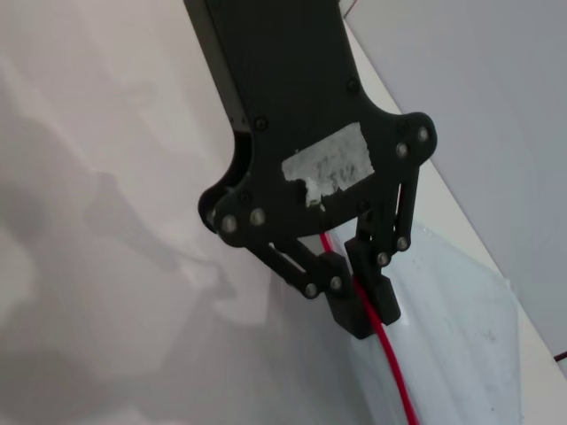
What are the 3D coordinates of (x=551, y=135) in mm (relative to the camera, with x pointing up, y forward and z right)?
(60, 410, 198)

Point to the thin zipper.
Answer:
(398, 376)

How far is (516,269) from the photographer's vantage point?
450 millimetres

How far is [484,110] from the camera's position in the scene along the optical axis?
17.85 inches

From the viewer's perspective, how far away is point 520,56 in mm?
419

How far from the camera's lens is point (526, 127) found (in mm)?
425

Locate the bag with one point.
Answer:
[461, 355]

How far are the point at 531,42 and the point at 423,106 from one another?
0.12 metres

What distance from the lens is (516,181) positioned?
1.444 feet

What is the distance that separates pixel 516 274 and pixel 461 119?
140 mm

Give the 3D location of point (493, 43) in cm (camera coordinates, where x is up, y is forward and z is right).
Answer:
(13.7, 43.6, 16.4)

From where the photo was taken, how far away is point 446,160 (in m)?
0.49

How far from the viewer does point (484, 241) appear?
47.1 cm

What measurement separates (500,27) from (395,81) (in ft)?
0.40

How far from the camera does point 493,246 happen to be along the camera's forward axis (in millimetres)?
465

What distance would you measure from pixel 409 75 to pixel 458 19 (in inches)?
2.78
